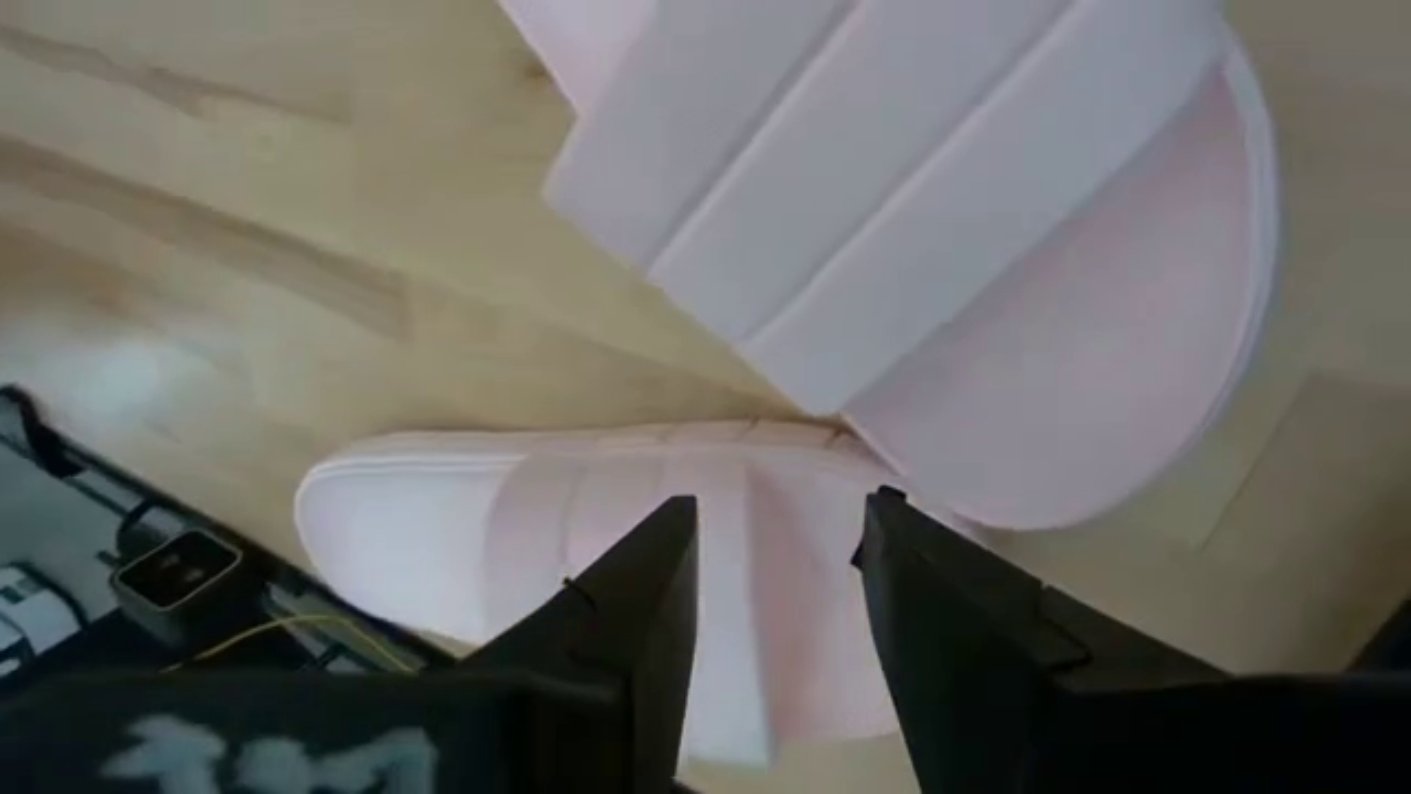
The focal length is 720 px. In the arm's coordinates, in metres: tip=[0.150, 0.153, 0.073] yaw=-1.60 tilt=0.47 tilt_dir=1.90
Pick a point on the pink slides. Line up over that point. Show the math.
Pink slides: at (552, 550)
Going straight down, the gripper lands at: (848, 406)
Offset right in the image ≈ -0.069 m
Offset up in the image ≈ -0.052 m
Image right, in the arm's axes = (cos(yaw), sin(yaw)) = (cos(-1.60), sin(-1.60)) = (-0.029, -1.000)
Image up, in the arm's axes = (-sin(yaw), cos(yaw)) = (1.000, -0.029)
Move = offset right · image right + offset up · image up = -0.069 · (-0.029, -1.000) + (-0.052) · (1.000, -0.029) = (-0.050, 0.071) m
New position = tip + move = (0.150, 0.153) + (-0.050, 0.071) = (0.100, 0.224) m
Distance to move = √((-0.050)² + 0.071²) = 0.087 m
Lined up before the move (within 0.02 m)? 0.087 ≥ 0.02, so no
